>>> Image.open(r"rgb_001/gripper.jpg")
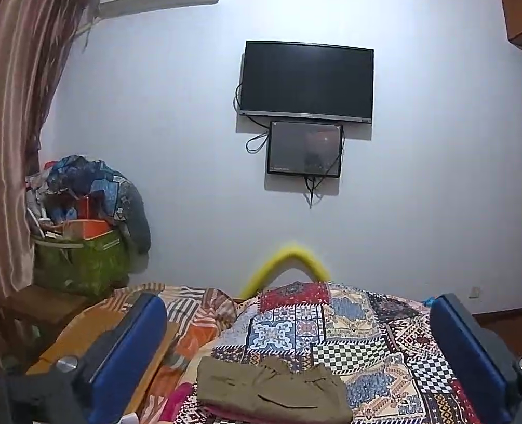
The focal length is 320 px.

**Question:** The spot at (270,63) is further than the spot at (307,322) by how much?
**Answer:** 0.72m

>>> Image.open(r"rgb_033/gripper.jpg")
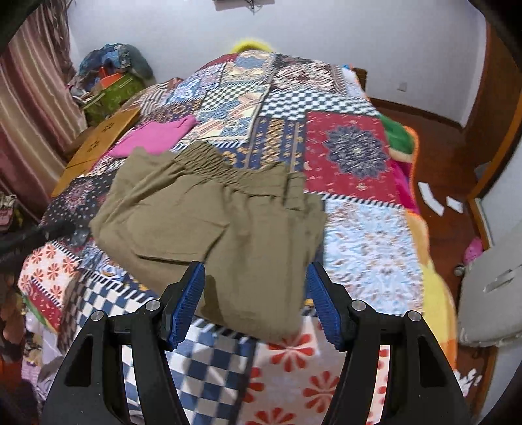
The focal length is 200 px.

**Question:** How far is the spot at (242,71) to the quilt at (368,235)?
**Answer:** 0.64m

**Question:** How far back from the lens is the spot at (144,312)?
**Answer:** 0.07m

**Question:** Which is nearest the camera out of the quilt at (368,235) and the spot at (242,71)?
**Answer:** the quilt at (368,235)

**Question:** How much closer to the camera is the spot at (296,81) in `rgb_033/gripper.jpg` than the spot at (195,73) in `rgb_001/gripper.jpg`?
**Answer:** 1.28m

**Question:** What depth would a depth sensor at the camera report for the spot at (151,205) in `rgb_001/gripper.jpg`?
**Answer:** 1.85m

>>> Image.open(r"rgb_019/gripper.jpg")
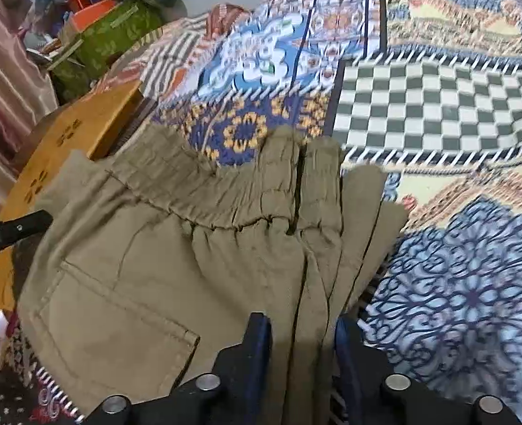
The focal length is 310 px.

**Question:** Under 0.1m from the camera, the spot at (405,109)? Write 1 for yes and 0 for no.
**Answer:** 0

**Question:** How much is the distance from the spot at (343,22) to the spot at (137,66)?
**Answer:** 0.60m

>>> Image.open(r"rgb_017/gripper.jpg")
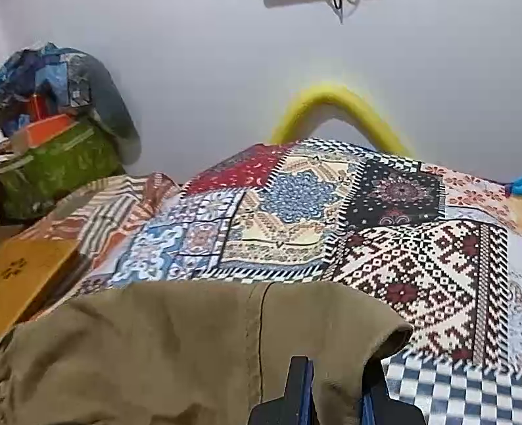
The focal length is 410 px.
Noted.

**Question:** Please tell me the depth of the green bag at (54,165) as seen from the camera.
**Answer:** 1.52m

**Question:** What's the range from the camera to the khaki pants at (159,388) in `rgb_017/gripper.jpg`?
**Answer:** 0.17m

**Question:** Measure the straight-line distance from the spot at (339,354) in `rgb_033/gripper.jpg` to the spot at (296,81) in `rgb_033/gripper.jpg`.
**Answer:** 0.58m

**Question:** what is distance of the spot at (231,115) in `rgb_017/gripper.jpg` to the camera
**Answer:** 1.61m

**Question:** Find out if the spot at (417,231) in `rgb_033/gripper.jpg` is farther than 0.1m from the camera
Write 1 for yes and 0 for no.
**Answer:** 1

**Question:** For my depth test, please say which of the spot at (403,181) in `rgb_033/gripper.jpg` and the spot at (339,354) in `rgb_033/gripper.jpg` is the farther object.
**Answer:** the spot at (403,181) in `rgb_033/gripper.jpg`

